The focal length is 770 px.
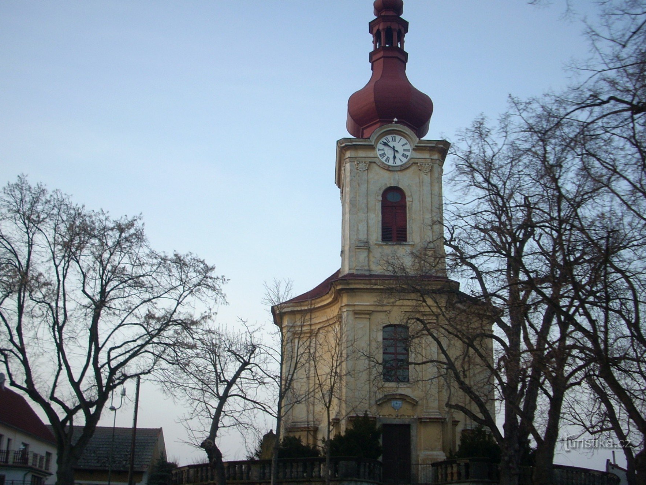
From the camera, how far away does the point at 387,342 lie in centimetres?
3085

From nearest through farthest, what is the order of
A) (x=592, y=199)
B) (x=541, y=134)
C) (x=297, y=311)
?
(x=541, y=134), (x=592, y=199), (x=297, y=311)

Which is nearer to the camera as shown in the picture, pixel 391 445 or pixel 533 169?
pixel 533 169

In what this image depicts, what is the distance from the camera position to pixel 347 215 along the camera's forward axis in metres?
32.9

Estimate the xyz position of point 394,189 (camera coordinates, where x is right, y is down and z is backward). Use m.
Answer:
(3.13, -2.30, -33.49)

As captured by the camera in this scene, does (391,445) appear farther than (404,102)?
No

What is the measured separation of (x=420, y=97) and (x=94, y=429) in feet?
68.0

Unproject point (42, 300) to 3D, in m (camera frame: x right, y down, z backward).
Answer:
(-8.45, 1.76, -23.23)

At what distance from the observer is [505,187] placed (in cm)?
1803

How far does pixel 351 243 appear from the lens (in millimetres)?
32427

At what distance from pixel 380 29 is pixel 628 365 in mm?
24867

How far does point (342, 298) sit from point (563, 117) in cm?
2138

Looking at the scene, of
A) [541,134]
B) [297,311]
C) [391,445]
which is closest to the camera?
[541,134]

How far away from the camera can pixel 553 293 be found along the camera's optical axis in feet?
48.8

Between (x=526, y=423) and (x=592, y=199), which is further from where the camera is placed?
(x=526, y=423)

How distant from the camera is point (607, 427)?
1745 centimetres

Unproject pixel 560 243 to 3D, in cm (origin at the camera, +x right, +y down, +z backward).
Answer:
(446, 2, -1434)

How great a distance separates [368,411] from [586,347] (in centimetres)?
1652

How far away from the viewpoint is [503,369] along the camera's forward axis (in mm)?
18203

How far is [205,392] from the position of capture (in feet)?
76.6

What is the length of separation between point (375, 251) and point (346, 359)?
5.94 meters

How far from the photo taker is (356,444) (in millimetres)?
25696

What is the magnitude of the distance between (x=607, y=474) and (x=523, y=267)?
53.7ft
